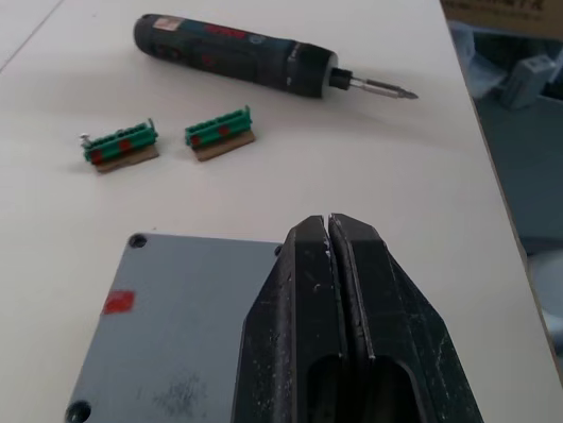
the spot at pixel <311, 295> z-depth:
6.5 cm.
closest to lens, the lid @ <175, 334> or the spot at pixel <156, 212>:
The lid @ <175, 334>.
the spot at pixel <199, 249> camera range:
17.4 cm.
